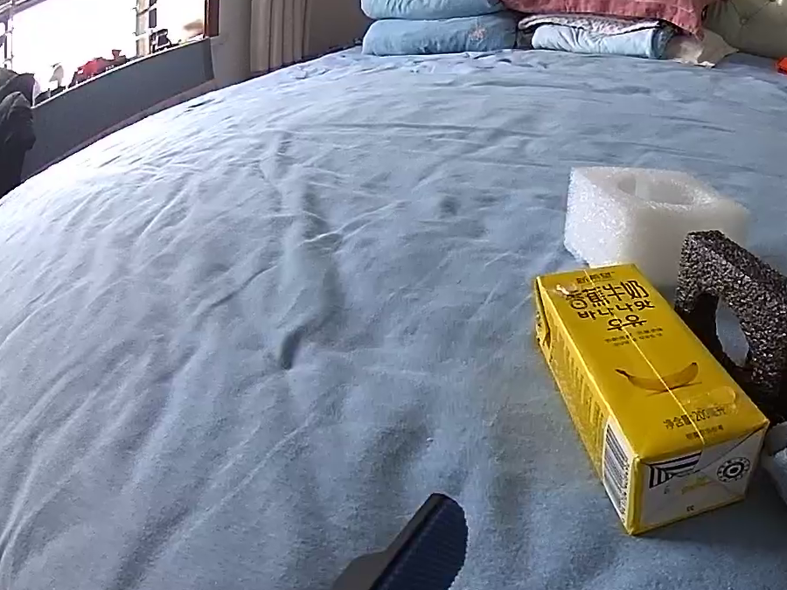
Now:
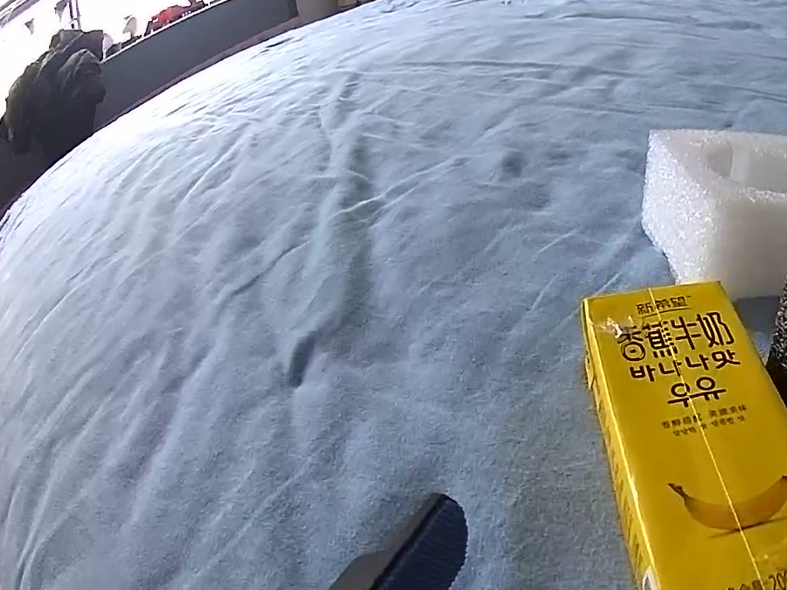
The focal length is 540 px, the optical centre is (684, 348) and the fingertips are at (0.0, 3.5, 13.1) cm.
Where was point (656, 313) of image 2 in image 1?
[590, 282]
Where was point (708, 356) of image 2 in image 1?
[632, 304]
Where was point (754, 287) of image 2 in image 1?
[659, 277]
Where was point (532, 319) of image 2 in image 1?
[487, 309]
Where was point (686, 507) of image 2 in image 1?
[629, 381]
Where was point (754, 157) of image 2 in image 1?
[652, 185]
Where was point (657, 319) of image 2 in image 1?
[592, 286]
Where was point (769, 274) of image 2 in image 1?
[668, 265]
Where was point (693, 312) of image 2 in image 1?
[617, 281]
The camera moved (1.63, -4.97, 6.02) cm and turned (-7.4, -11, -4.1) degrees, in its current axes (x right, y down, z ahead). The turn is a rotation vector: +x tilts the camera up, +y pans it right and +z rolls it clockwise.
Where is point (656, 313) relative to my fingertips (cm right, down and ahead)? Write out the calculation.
Match in image 1: (590, 282)
Lens distortion: small
Corrected for the turn = (590, 282) rotated by (7.4, 11, 4.1) degrees = (701, 208)
Disparity in y = 208 − 313 = -105 px
Pixels from centre = 208 − 348 = -140 px
Depth = (focal length × move down − pixels from centre × move ahead) / disparity = (540 × (-4.97) − (-140) × 6.02) / (-105) = (-2683.8 − (-842.8)) / (-105) = -1841 / (-105) = 17.5 cm
Right of the camera = (x − centre x) × depth / focal length = (656 − 684) × 17.5 / 540 = -0.9 cm
Down from the camera = (y − centre y) × depth / focal length = (313 − 348) × 17.5 / 540 = -1.1 cm
Offset = (right, down, depth) − fingertips = (-0.9, -1.1, 17.5) − (0.0, 3.5, 13.1) = (-0.9, -4.6, 4.4) cm
Between the fingers? no
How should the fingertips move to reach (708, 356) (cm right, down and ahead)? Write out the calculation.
Match in image 1: (632, 304)
Lens distortion: small
Corrected for the turn = (632, 304) rotated by (7.4, 11, 4.1) degrees = (742, 232)
Disparity in y = 232 − 356 = -124 px
Pixels from centre = 232 − 348 = -116 px
Depth = (focal length × move down − pixels from centre × move ahead) / disparity = (540 × (-4.97) − (-116) × 6.02) / (-124) = (-2683.8 − (-698.32)) / (-124) = -1985.48 / (-124) = 16.0 cm
Right of the camera = (x − centre x) × depth / focal length = (708 − 684) × 16.0 / 540 = 0.7 cm
Down from the camera = (y − centre y) × depth / focal length = (356 − 348) × 16.0 / 540 = 0.2 cm
Offset = (right, down, depth) − fingertips = (0.7, 0.2, 16.0) − (0.0, 3.5, 13.1) = (0.7, -3.3, 2.9) cm
Between the fingers? no
